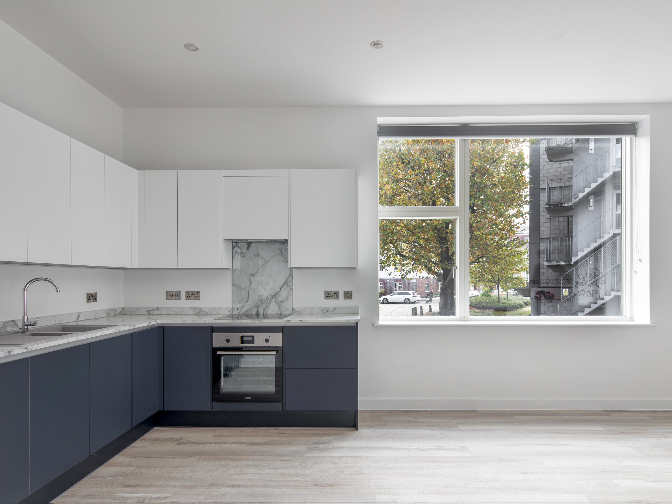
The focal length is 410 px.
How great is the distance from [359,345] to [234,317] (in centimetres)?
114

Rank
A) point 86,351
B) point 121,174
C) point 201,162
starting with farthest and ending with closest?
point 201,162 → point 121,174 → point 86,351

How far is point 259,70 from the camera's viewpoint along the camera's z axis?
3.00 metres

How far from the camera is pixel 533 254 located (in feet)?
12.8

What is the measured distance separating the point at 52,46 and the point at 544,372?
15.0 ft

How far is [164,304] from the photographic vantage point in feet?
12.0

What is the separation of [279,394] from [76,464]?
1.34 m

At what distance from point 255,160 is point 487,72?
2.02 m

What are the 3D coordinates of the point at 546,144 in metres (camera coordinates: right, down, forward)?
(1.99, -1.02, 3.90)

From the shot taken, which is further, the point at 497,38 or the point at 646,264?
the point at 646,264

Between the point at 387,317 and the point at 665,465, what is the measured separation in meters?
2.14

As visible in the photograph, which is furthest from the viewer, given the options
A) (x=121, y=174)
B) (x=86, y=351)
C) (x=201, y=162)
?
(x=201, y=162)

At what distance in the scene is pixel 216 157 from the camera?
3716 millimetres

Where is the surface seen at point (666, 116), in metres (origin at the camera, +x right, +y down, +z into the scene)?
(2.93, -1.20, 3.67)

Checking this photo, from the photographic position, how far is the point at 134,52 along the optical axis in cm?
274

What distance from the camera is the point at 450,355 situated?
3.67 metres

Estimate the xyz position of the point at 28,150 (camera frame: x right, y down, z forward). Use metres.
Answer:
(-1.64, -0.54, 2.18)

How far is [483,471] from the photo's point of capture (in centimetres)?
251

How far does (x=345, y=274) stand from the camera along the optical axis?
368 centimetres

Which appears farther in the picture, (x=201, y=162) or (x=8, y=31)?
(x=201, y=162)

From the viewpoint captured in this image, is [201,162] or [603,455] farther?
[201,162]

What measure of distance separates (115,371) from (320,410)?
1473 mm

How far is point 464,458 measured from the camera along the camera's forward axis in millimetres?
2668
